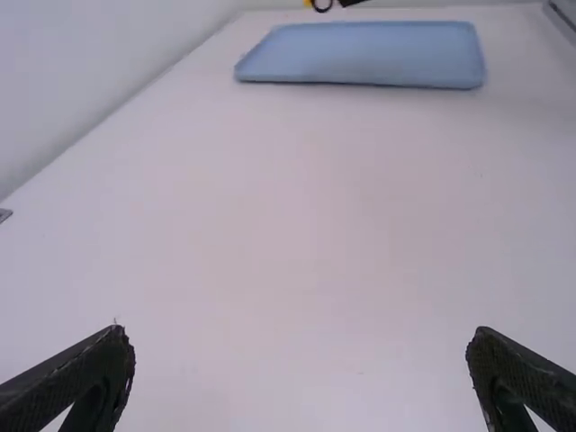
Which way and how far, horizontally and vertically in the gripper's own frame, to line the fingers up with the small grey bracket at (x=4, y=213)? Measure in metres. To center the small grey bracket at (x=4, y=213) on the tool axis, the gripper moves 0.30 metres left and 0.08 metres down.
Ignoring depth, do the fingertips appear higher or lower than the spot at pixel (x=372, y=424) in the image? The fingertips are higher in the image.
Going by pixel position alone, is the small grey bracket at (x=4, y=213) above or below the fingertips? In the picture, the small grey bracket at (x=4, y=213) is above the fingertips.
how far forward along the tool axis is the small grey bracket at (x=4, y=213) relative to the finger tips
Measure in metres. I'd say 0.26 metres.
